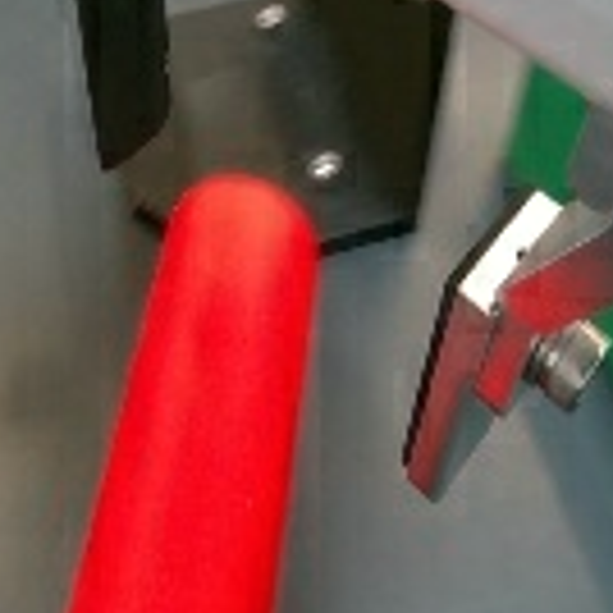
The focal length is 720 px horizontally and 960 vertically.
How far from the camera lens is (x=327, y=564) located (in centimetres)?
20.8

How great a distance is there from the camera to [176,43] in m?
0.319

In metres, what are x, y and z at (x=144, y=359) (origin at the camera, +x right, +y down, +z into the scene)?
(-0.044, 0.011, 0.192)

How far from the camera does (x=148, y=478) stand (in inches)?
6.52

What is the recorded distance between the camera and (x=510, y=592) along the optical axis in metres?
0.208

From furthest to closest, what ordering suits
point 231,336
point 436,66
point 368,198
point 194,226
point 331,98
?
point 331,98 > point 368,198 > point 436,66 > point 194,226 > point 231,336

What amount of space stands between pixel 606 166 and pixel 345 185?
18.1 cm

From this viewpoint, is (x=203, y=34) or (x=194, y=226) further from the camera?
(x=203, y=34)

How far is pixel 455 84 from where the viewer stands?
0.324 meters

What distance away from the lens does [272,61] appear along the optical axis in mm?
314

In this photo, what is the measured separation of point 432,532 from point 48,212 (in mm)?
170

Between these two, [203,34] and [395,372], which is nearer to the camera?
[395,372]

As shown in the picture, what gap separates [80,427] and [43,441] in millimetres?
12

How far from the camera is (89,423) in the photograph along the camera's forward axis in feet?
0.749

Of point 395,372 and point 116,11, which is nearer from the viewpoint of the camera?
point 116,11

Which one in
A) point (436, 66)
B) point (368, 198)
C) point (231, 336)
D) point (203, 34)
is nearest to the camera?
point (231, 336)

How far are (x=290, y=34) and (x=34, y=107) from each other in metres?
0.114

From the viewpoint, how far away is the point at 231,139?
0.949ft

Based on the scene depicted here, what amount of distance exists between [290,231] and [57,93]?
0.151 m

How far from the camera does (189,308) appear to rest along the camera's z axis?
193mm

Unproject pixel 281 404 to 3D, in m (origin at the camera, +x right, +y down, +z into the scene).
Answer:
(-0.007, 0.020, 0.190)

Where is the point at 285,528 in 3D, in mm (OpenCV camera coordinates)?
(-6, 51, 214)

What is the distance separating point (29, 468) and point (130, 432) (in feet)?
0.202
